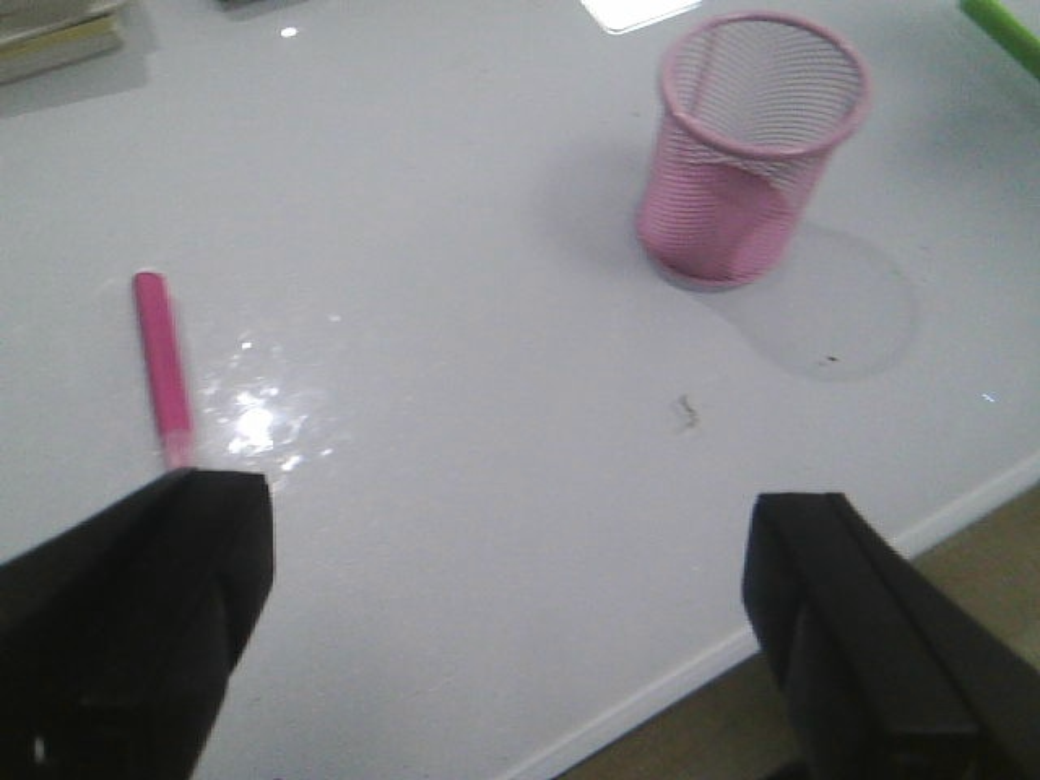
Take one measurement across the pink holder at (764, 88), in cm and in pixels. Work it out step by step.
Actual size ≈ 7.2 cm
Edges: (658, 136), (824, 163)
Size in pixels = √((824 - 658)² + (163 - 136)²) = 168 px
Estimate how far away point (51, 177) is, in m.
0.458
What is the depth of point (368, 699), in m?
0.316
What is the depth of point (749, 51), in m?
0.376
